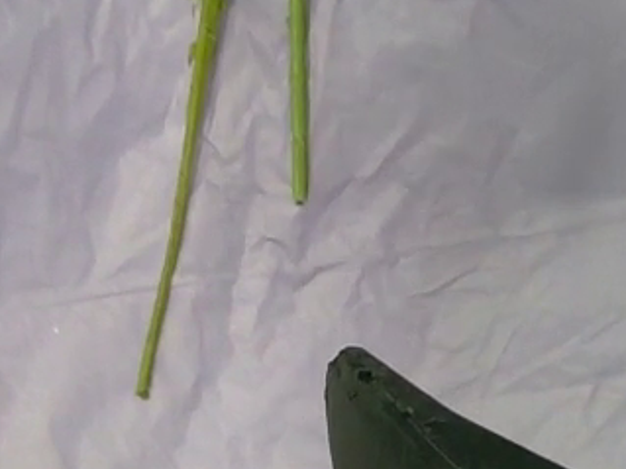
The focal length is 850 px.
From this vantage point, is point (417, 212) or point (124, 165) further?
point (124, 165)

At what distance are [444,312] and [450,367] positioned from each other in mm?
18

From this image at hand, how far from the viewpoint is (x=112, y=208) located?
345 millimetres

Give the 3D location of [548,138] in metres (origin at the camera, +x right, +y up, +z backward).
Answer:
(0.067, 0.028, -0.264)

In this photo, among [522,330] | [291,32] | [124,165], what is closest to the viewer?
[522,330]

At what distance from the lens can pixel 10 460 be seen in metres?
0.39

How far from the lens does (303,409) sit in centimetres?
31.6

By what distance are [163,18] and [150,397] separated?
6.04 inches

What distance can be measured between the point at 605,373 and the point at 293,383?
10.8 cm

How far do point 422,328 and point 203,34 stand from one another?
129 mm

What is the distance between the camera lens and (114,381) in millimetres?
355

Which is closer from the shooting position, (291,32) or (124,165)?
(291,32)

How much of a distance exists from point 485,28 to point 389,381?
0.18 meters

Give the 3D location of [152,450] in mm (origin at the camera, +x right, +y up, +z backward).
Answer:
(-68, -91, -350)

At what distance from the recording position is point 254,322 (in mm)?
322

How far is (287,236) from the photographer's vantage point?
312 millimetres

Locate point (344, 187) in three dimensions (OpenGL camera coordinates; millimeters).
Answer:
(9, 16, -299)

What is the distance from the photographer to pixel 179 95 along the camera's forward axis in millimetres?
324

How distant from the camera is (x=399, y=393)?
0.12 m

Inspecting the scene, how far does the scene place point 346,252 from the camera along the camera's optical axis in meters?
0.30

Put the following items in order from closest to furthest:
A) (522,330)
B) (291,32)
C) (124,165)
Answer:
(522,330)
(291,32)
(124,165)

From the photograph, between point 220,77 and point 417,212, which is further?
point 220,77

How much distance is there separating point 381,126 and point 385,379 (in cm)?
17.5
